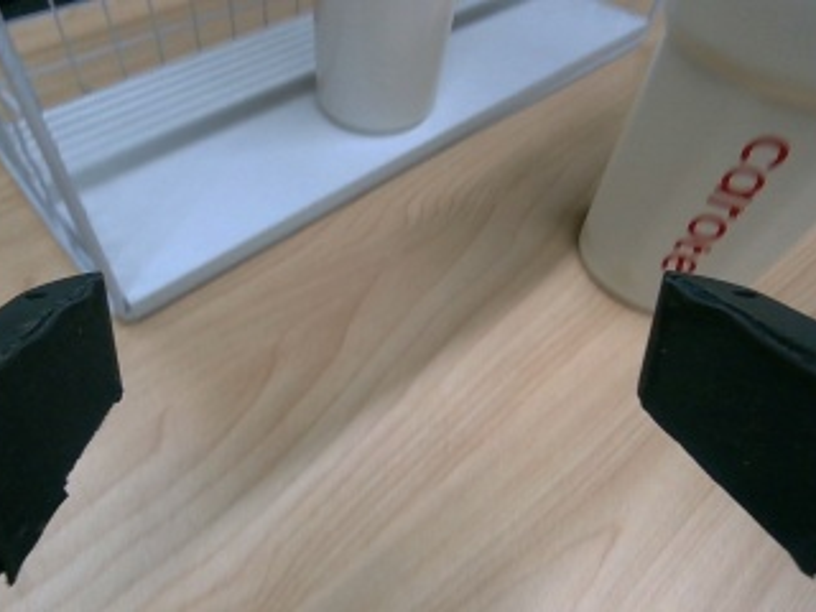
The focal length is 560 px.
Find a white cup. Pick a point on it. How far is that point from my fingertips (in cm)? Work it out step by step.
Where the fingertips would meet: at (388, 316), depth: about 11.2 cm
White cup: at (381, 36), depth: about 24.7 cm
Forward = object depth - fingertip depth = 24.7 - 11.2 = 13.5 cm
Right of the fingertips: about 0.9 cm
Down from the fingertips: about -12.3 cm
Distance = sqrt(forward^2 + right^2 + down^2) = sqrt(13.5^2 + 0.9^2 + (-12.3)^2) = 18.3 cm
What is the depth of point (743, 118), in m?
0.170
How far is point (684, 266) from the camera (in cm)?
21.5
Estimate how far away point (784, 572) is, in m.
0.182
